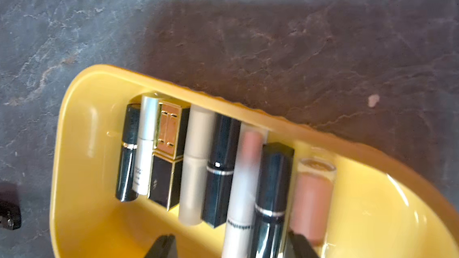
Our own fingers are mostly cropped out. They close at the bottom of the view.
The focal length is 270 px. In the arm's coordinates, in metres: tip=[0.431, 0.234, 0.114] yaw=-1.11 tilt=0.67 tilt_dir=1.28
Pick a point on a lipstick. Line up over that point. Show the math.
Lipstick: pixel (277, 154)
Where the gripper would land: (295, 185)
Error right in the picture ≈ -0.010 m
Error up in the picture ≈ 0.017 m
Picture right, in the arm's axes = (cos(yaw), sin(yaw)) = (cos(-1.11), sin(-1.11)) = (0.445, -0.896)
Picture up, in the arm's axes = (-sin(yaw), cos(yaw)) = (0.896, 0.445)
Move = error right × picture right + error up × picture up = -0.010 × (0.445, -0.896) + 0.017 × (0.896, 0.445) = (0.011, 0.017) m
Goal = tip + move = (0.431, 0.234) + (0.011, 0.017) = (0.442, 0.251) m
Length of the move = √(0.011² + 0.017²) = 0.02025 m
Lined up before moving (within 0.02 m)? 0.02025 ≥ 0.02, so no
